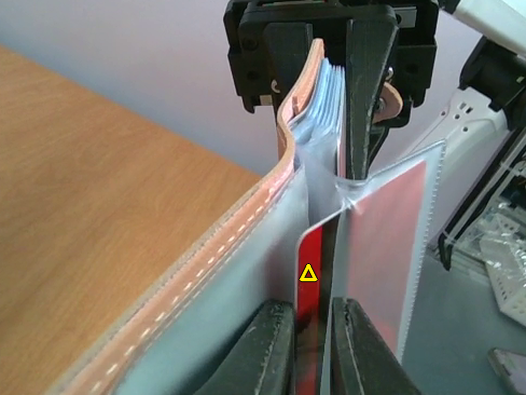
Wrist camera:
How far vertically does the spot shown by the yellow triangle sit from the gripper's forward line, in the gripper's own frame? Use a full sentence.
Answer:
In the wrist view, the vertical jog that puts the tool tip in line with the spot shown by the yellow triangle is 1.3 centimetres up.
